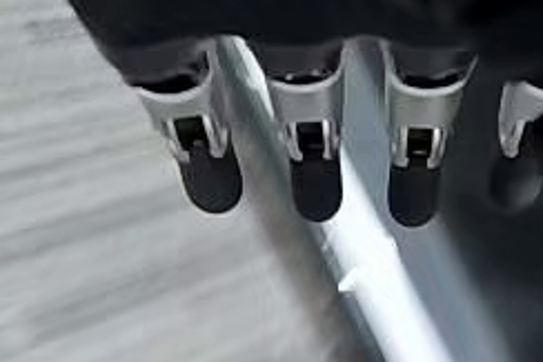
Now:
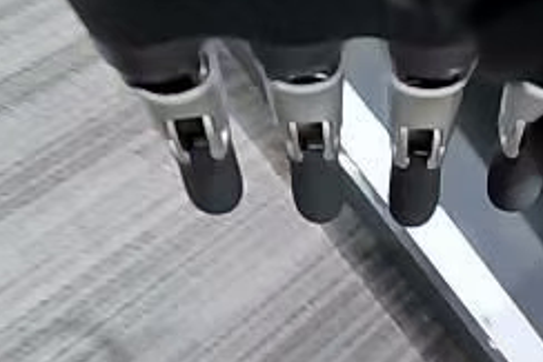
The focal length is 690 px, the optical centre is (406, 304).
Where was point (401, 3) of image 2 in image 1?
on the gripper
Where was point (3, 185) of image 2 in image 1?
[57, 316]
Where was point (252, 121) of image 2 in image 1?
[305, 295]
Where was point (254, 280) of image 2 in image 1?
out of view
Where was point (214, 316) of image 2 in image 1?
out of view
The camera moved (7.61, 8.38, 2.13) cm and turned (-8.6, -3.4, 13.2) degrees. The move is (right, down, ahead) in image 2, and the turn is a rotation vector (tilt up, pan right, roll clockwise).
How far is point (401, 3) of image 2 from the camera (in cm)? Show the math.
Match in image 1: it moves with the camera, so can't triangulate
Depth ~ 7.1 cm
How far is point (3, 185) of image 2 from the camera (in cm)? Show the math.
Match in image 1: (57, 316)
Lens distortion: small
Without the rotation = (57, 316) rotated by (8.6, 3.4, -13.2) degrees = (106, 287)
Parallax in x = 106 - 3 = 103 px
Pixels from centre = 106 - 406 = -300 px
Depth = (focal length * move right - pixels from centre * move ahead) / parallax = (690 * 7.61 - (-300) * 2.13) / 103 = (5250.9 - (-639)) / 103 = 5889.9 / 103 = 57.2 cm
